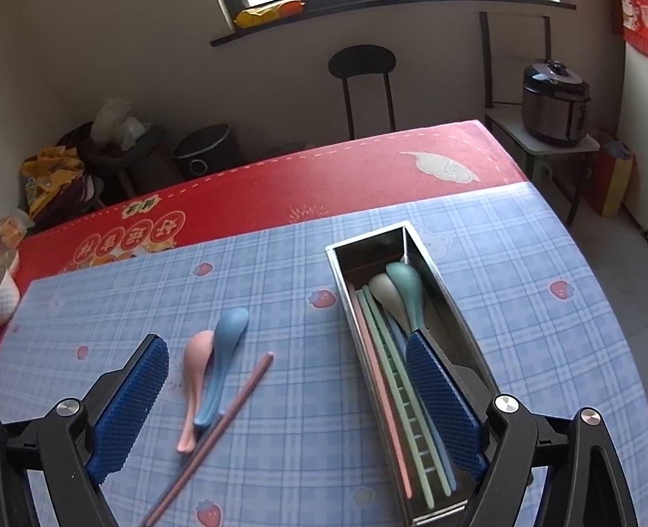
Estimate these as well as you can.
Taking the tabletop at (289, 475) as the reference, the pink spoon at (194, 374) is farther away by 7.2 cm.
From where the picture was taken, the chopstick at (209, 438) is about 26.5 cm away.
Along the camera's viewing axis, the metal tray at (457, 321) is 26.0 cm out.
In the comparison between the spot at pixel (274, 135) and the blue spoon at (223, 357), the closer to the camera is the blue spoon at (223, 357).
